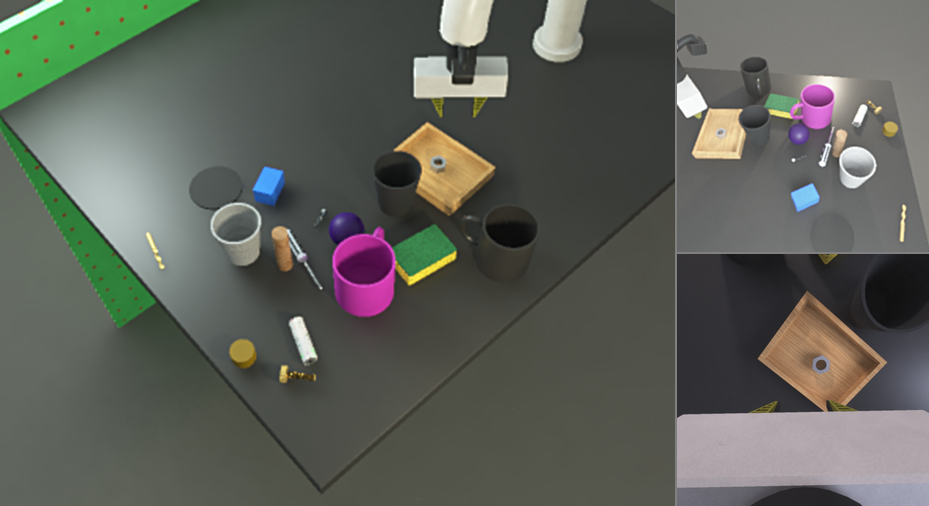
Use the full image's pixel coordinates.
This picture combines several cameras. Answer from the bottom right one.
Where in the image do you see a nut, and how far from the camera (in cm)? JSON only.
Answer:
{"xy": [824, 368], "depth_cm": 22.8}

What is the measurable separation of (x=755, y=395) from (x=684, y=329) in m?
0.154

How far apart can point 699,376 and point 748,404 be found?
3.77 inches

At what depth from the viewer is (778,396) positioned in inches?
10.18

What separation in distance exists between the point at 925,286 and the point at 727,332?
260mm

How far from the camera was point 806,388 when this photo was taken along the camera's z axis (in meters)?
0.248

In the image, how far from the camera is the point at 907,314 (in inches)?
6.81

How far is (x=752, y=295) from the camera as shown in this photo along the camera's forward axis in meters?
0.222

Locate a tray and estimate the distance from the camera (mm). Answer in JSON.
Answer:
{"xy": [814, 340], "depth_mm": 231}

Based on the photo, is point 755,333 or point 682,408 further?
point 682,408

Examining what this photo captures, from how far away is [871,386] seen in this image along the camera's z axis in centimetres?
24.7

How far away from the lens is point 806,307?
8.65 inches

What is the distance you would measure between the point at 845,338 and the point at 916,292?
0.309ft

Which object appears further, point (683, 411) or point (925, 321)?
point (683, 411)

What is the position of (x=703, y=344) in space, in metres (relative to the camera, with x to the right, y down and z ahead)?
(-0.162, -0.058, 0.243)

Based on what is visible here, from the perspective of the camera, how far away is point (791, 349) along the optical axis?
235 mm

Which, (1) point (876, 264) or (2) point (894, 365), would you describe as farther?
(2) point (894, 365)

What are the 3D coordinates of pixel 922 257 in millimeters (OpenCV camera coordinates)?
(112, -114, 139)

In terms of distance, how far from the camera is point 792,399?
0.259 meters
